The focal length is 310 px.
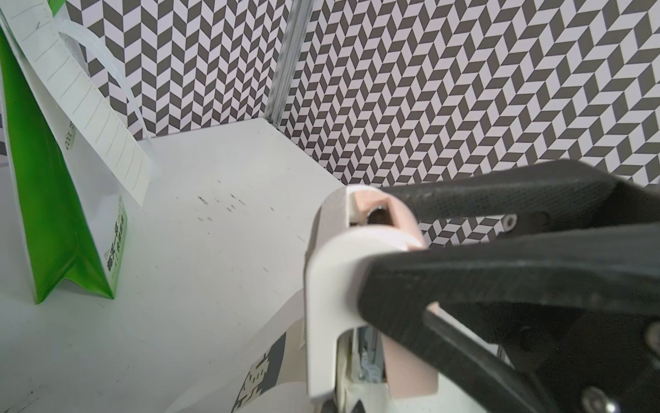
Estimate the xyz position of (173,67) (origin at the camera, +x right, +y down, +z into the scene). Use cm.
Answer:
(-26.0, -21.5, 52.9)

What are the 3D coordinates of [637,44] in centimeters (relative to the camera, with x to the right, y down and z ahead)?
(42.8, -21.1, 45.1)

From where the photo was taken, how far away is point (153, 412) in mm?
276

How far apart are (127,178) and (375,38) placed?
54.7 cm

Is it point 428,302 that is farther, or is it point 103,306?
point 103,306

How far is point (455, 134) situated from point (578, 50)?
0.202m

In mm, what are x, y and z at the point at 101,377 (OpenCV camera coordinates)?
(-222, 155, 280)

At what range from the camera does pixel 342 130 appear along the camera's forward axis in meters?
0.744

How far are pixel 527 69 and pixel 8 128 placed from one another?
64.4 centimetres

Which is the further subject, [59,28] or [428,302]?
[59,28]

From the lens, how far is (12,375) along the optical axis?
0.841ft

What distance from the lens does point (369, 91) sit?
0.681 m

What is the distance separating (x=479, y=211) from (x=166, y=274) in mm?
393

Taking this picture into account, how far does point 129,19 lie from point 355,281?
1.745ft

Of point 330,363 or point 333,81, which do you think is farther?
point 333,81

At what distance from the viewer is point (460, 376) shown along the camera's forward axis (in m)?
0.072

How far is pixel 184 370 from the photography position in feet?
1.022

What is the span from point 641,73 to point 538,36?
0.476 feet

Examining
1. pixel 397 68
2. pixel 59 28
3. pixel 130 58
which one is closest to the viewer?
pixel 59 28

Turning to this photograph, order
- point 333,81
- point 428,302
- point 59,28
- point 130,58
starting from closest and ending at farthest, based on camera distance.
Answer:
point 428,302, point 59,28, point 130,58, point 333,81

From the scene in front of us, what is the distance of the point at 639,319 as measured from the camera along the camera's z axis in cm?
6.4

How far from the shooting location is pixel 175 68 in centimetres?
53.2

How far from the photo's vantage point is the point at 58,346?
284mm
